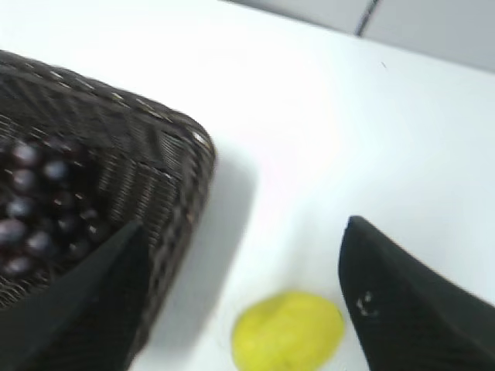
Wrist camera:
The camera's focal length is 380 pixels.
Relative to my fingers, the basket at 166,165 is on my left.
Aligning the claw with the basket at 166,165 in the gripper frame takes 0.06 metres to the left and 0.05 metres down.
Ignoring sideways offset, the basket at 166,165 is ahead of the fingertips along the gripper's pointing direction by 0.19 metres.
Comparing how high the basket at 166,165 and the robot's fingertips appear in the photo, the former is higher.
